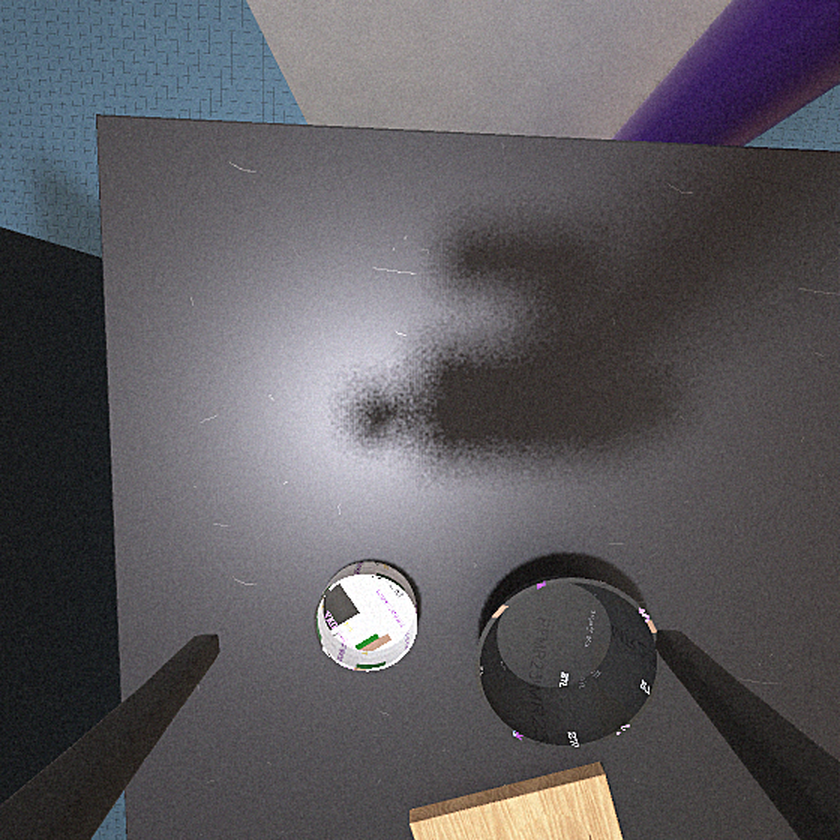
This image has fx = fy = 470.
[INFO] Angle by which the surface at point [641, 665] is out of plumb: 24 degrees
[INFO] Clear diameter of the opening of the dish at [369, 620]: 5.9 cm
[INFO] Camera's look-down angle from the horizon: 82 degrees
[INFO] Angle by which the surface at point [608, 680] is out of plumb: 30 degrees
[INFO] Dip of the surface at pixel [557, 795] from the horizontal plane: 1 degree
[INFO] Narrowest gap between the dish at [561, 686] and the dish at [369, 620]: 3.6 cm
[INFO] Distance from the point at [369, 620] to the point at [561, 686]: 13.1 cm
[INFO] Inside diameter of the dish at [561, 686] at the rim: 10.1 cm
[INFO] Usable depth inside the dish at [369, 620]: 1.6 cm
